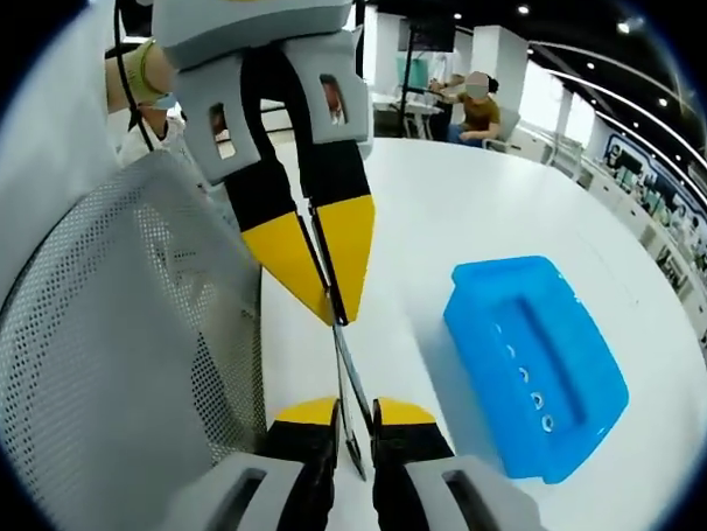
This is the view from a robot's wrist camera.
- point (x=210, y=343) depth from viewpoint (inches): 6
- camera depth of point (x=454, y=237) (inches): 11
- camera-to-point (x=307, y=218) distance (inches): 12
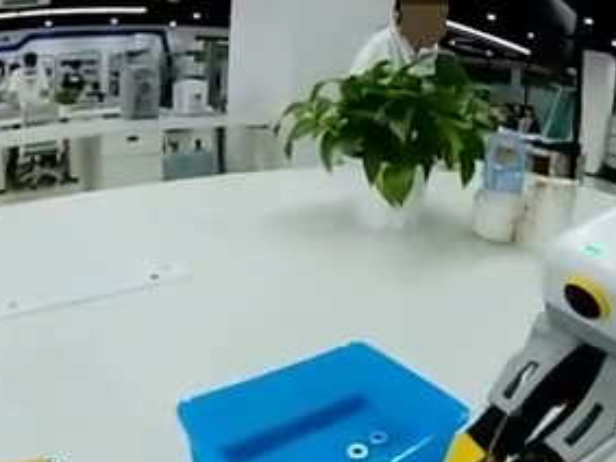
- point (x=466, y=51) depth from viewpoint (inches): 194
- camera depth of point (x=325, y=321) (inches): 20
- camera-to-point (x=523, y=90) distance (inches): 192
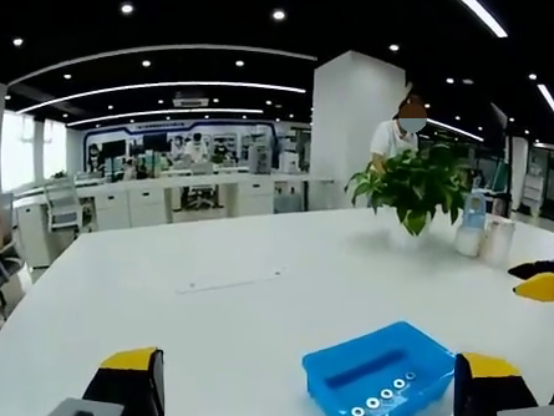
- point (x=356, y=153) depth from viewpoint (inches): 117
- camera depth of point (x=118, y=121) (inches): 201
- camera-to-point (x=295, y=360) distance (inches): 13
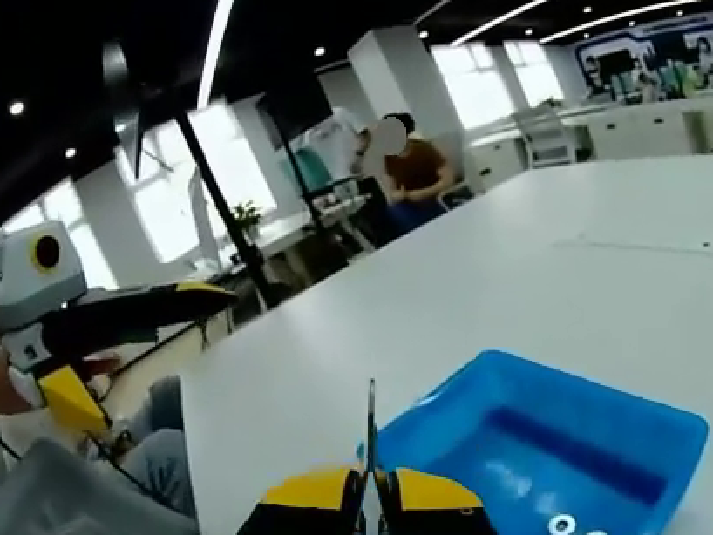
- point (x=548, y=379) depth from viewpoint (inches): 8
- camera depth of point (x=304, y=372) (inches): 17
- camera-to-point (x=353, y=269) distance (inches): 31
